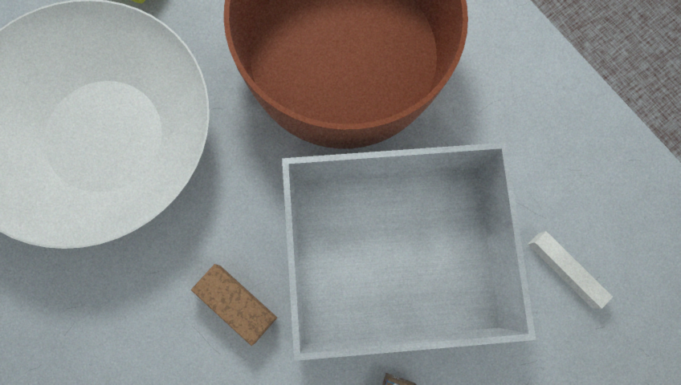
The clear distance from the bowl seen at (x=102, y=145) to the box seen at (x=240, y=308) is 4.9 cm.
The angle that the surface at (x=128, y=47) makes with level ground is 40°.
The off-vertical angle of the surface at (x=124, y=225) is 42°.
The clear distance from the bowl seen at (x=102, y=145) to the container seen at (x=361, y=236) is 5.3 cm.
